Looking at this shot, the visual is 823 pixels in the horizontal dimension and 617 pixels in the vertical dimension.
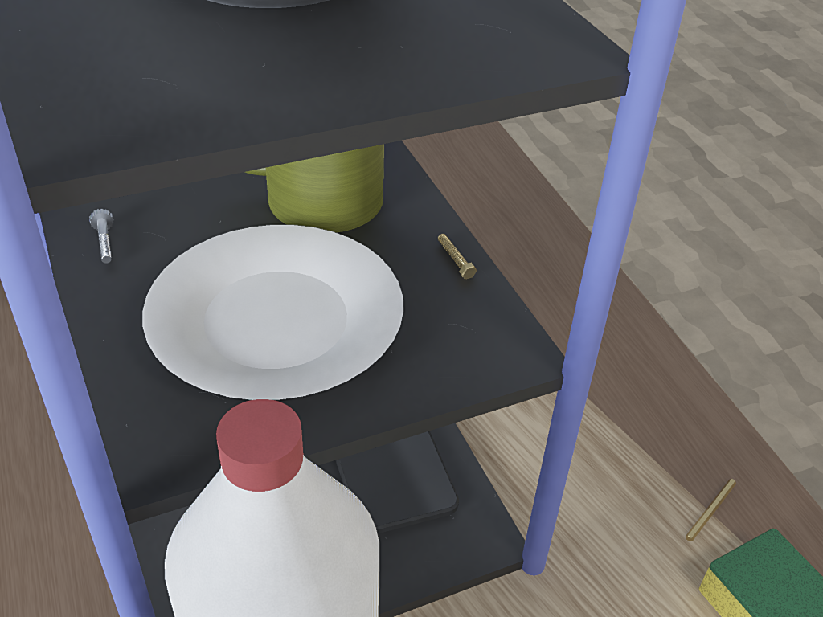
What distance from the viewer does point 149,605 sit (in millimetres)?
483

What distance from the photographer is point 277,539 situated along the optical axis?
336 mm

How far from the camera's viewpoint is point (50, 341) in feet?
1.122

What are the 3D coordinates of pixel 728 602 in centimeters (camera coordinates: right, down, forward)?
(21.0, 19.4, 60.6)

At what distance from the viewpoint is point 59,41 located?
0.384 meters

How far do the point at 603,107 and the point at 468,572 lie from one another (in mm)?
1976

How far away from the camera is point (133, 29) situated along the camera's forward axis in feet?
1.295

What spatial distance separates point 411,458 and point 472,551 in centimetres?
8.5

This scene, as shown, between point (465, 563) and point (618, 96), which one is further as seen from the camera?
point (465, 563)

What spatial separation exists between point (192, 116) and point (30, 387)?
0.484 m

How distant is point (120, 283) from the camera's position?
1.812 feet

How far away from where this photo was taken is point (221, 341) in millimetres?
513

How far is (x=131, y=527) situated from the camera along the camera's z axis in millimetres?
642

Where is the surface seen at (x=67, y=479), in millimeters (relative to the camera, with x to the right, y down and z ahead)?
(-257, 128, 684)

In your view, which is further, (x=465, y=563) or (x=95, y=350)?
(x=465, y=563)

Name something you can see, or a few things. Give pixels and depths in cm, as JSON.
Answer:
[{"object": "bolt", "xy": [456, 256], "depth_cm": 57.1}]

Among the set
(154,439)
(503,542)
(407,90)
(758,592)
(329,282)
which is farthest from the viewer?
(503,542)

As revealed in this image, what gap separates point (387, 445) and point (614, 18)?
2.416 metres
